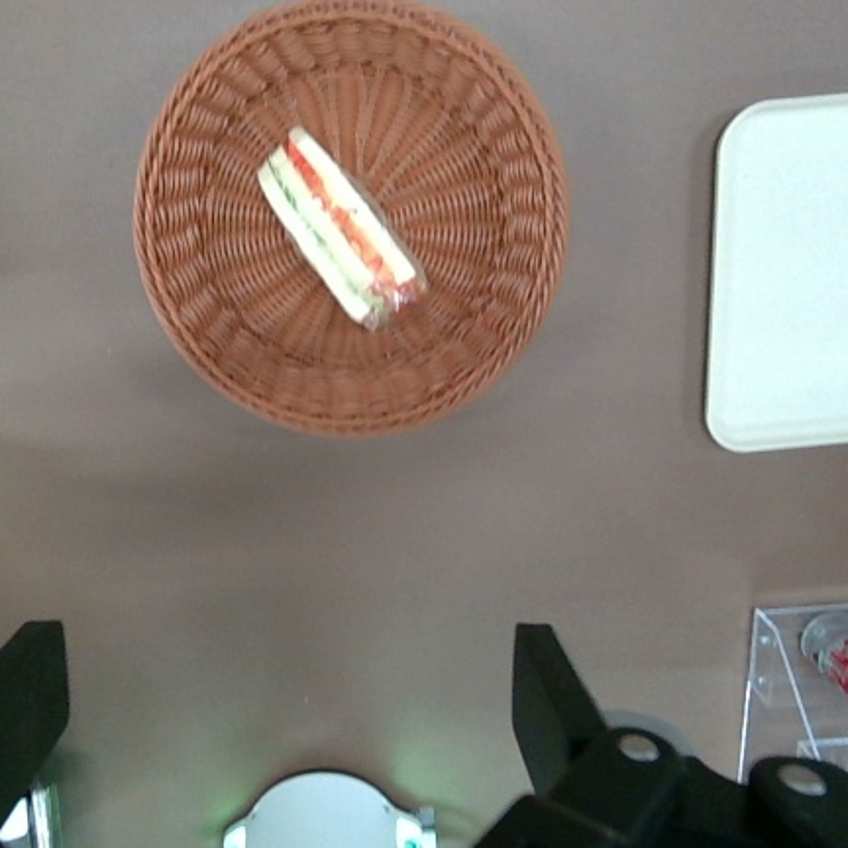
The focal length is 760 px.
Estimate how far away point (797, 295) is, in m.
0.582
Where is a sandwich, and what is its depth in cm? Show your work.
Position in the image: (340, 228)
Opposite edges: (301, 254), (370, 202)
Size in the image = √((370 − 301)² + (254 − 202)²) = 86 px
Physical size ≈ 5.4 cm
Depth = focal length × physical size / size in the image = 760 × 5.4 / 86 = 47.7 cm
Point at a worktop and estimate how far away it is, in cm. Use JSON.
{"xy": [14, 105], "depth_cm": 54.4}
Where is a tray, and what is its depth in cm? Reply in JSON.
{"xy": [843, 265], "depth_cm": 57.6}
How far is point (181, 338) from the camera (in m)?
0.538
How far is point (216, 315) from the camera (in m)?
0.565
